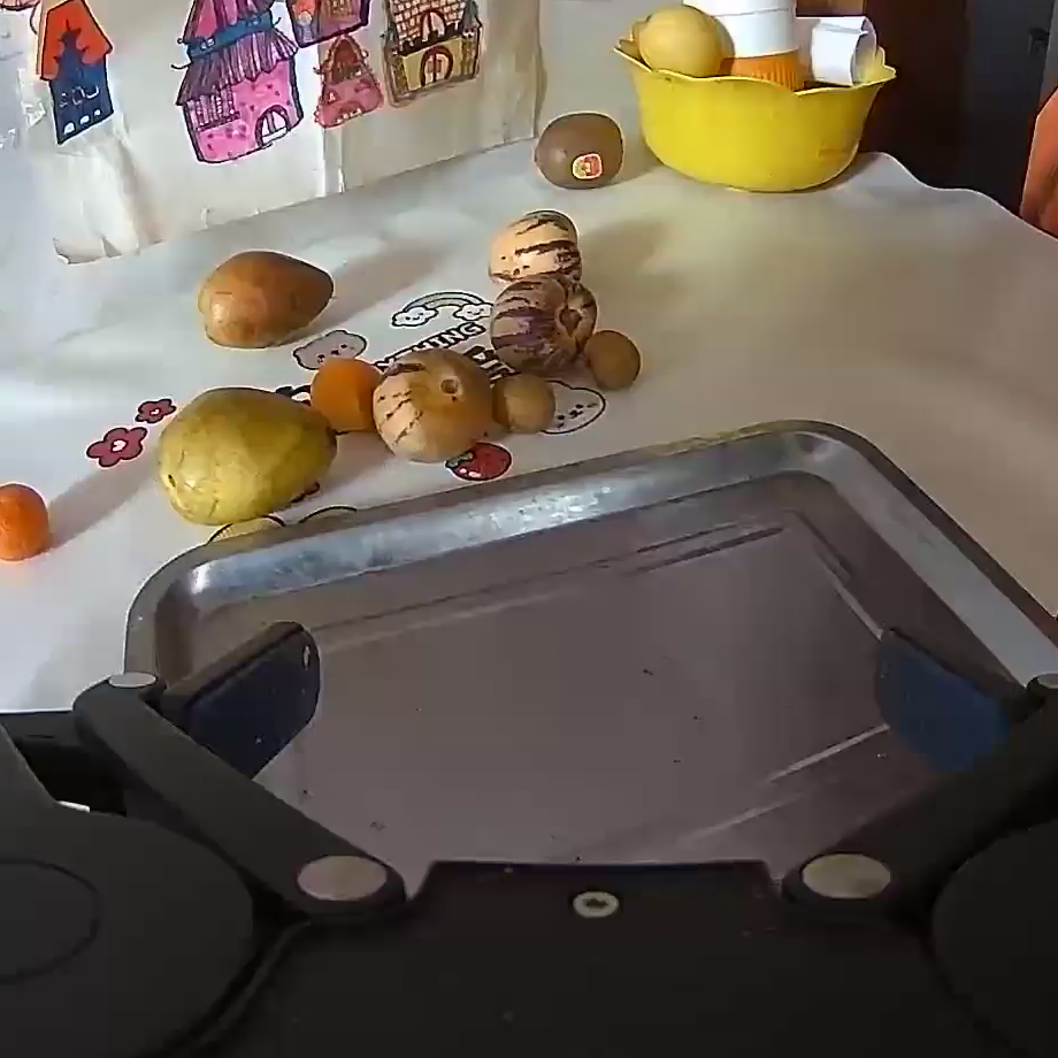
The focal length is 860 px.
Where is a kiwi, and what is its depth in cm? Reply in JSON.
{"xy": [579, 150], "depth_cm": 60.0}
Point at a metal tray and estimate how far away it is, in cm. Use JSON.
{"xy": [404, 541], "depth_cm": 32.2}
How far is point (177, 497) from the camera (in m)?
0.31
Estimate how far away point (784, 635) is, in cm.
29.4
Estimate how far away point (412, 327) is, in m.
0.47
